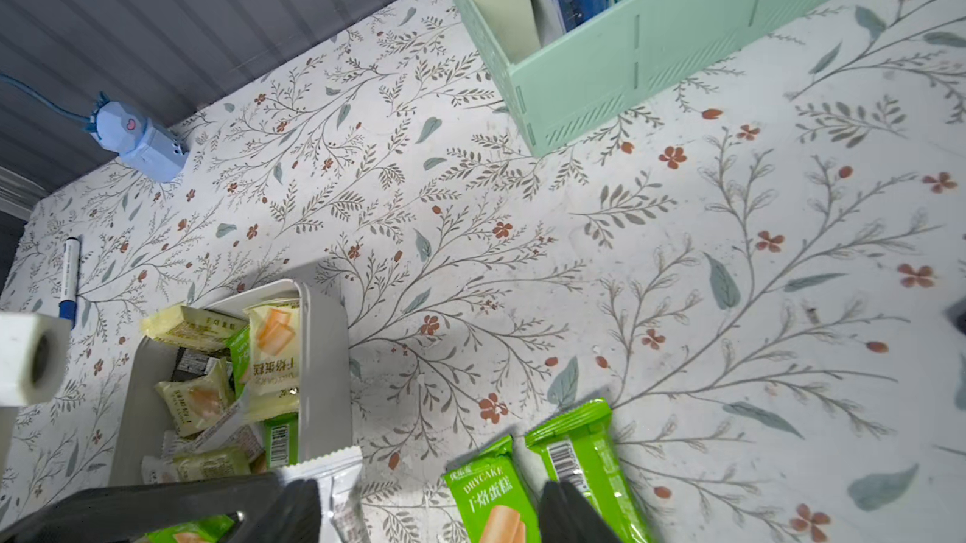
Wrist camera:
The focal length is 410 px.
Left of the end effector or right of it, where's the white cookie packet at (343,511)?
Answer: left
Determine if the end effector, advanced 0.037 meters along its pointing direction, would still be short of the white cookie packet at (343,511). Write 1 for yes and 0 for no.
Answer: 1
